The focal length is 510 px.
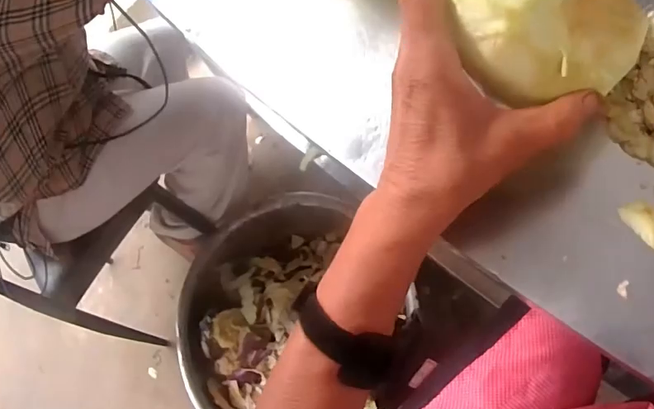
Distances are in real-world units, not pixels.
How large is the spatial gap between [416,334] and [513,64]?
0.600 feet

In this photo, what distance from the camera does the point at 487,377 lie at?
0.450 meters

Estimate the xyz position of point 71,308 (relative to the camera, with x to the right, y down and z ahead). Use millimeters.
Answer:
(-584, 215, 1005)

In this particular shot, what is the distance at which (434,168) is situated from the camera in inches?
9.74

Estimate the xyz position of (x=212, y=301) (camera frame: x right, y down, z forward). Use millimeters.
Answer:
(-292, 227, 1214)

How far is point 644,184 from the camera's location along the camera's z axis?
257mm

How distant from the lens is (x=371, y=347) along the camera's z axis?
0.953 feet

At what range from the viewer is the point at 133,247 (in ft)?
4.863

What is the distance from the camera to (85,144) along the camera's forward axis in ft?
2.755

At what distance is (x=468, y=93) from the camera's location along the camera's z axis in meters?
0.236

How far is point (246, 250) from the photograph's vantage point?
1.183 m

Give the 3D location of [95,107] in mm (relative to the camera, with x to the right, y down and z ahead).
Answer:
(-443, -164, 862)

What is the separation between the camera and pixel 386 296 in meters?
0.270
